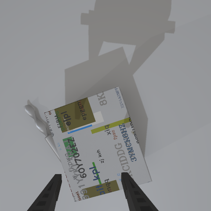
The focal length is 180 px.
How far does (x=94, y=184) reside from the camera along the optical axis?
0.21 m

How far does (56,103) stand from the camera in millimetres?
289

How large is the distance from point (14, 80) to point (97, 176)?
0.21 metres

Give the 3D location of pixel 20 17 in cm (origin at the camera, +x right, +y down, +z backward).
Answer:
(-14.2, -14.6, -28.9)

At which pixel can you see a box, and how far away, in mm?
[97, 144], 204 mm

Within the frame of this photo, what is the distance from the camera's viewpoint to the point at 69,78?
0.934ft

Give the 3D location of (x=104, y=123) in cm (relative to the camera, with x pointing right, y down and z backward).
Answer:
(-0.1, 2.0, -20.2)

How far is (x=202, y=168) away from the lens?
269 mm

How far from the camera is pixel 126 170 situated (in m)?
0.20

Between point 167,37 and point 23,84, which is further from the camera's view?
point 23,84

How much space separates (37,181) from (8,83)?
0.17m

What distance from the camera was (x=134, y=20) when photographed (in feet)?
0.89

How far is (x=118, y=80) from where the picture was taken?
277 mm

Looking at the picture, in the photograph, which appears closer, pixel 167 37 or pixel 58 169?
pixel 167 37

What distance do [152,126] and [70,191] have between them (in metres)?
0.17

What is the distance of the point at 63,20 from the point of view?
28.2 cm

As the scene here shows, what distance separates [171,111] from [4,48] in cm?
29.3
